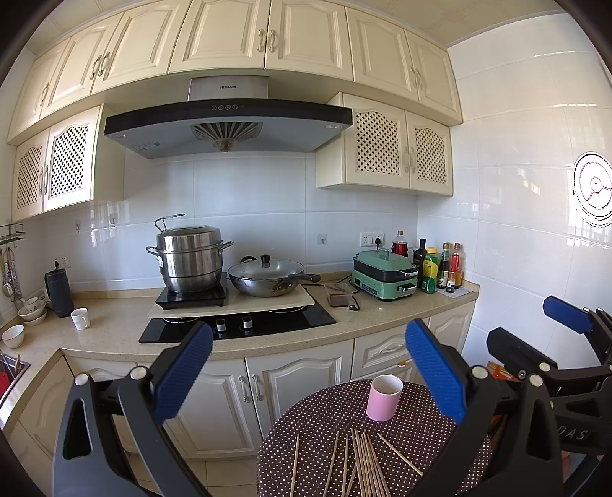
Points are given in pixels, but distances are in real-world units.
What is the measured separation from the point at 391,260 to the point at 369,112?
72.5 cm

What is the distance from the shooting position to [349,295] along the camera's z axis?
3.653 ft

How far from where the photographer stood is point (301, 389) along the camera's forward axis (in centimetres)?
80.8

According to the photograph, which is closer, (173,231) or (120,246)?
(173,231)

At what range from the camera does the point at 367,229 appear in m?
1.41

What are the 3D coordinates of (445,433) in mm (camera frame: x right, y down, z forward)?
(345, 446, 388)

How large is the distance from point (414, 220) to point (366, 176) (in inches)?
28.03

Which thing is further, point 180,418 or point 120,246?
point 120,246

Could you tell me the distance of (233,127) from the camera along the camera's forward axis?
0.77 metres

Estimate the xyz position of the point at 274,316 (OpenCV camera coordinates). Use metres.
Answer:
(-0.133, 0.242, 0.912)

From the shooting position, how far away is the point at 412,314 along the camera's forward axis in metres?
0.90

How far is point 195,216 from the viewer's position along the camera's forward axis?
3.612 ft

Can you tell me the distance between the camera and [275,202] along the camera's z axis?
1.21 meters

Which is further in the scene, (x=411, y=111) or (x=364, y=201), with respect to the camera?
(x=364, y=201)

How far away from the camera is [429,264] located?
1.09 metres

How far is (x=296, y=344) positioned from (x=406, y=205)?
3.909 ft

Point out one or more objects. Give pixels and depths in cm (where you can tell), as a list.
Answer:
- cup (383, 397): 46.1 cm
- chopsticks (363, 462)

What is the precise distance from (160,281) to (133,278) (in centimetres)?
17.3
